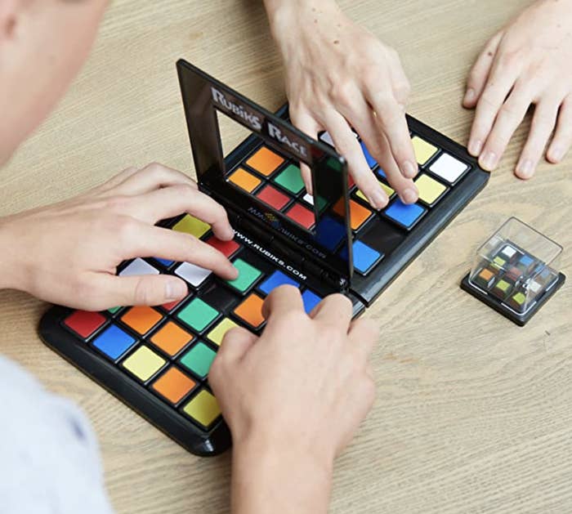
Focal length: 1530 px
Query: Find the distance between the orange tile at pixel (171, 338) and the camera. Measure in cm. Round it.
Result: 92
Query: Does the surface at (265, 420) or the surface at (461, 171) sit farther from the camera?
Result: surface at (461, 171)
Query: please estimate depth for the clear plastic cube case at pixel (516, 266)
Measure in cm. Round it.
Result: 94
